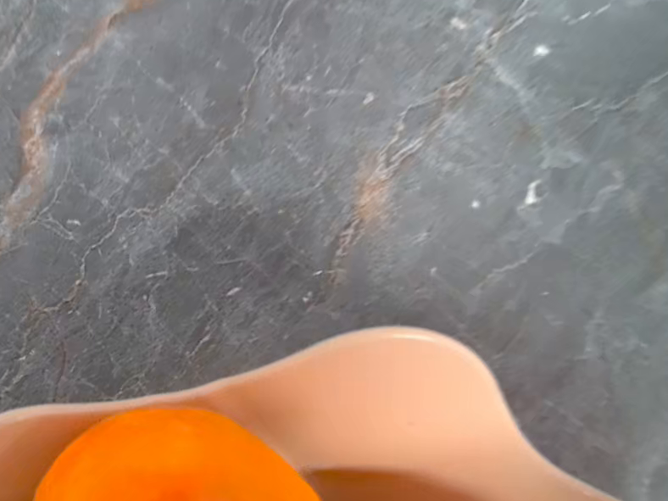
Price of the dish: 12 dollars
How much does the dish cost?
The dish costs 12 dollars.

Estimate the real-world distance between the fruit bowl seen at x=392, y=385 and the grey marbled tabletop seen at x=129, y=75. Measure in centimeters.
12.5 cm.

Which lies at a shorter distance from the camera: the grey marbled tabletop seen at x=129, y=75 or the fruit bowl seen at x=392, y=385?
The fruit bowl.

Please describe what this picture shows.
A wavy-edged dish with a rounded item inside sits on a dark, veined stone-look surface, with only part of the dish in view.

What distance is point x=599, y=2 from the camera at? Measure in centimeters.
24.5 cm.

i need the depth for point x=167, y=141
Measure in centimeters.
18.5 cm.

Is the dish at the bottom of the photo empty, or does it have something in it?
It has something in it.

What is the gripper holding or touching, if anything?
No gripper is visible in the photo, and nothing is seen being held.

